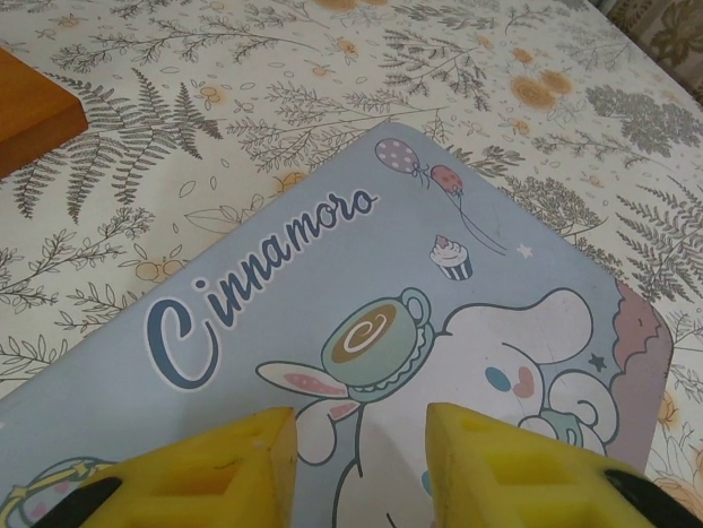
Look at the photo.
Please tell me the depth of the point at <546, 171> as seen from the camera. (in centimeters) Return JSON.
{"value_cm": 30.7}
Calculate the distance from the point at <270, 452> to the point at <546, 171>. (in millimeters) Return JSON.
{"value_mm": 294}
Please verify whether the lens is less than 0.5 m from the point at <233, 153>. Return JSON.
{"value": true}
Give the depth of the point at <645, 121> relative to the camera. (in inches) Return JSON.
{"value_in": 15.2}
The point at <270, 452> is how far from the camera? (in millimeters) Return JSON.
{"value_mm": 73}
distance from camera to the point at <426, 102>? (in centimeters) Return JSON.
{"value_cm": 31.2}
